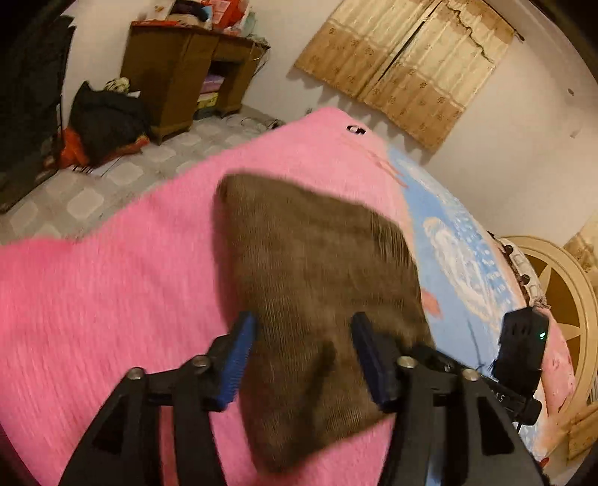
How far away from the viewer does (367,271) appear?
0.196 metres

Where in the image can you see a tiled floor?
[93, 194]

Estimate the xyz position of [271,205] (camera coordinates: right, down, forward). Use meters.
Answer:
(-0.024, -0.041, 0.180)

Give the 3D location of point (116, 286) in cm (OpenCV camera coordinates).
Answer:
(-12.5, 2.0, 11.7)

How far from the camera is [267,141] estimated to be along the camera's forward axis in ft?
1.194

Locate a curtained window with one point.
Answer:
(404, 64)

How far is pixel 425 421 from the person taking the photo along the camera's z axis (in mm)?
44

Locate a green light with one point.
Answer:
[542, 336]

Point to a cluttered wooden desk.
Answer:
[187,71]

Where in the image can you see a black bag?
[105, 120]

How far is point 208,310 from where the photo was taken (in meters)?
0.146

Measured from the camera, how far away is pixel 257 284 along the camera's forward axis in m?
0.137

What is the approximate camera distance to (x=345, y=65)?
1.387 meters

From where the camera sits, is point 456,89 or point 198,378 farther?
point 456,89

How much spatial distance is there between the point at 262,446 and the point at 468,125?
8.065 ft

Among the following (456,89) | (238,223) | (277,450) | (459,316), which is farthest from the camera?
(456,89)

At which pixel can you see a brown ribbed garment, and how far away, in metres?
(314,254), 0.175 metres

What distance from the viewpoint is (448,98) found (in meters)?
1.320

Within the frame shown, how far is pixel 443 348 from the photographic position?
25.0 centimetres

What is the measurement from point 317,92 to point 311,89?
0.064 meters

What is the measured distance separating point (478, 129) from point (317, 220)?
236.0 centimetres

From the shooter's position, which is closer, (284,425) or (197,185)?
(284,425)

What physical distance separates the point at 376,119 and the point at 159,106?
1744 millimetres
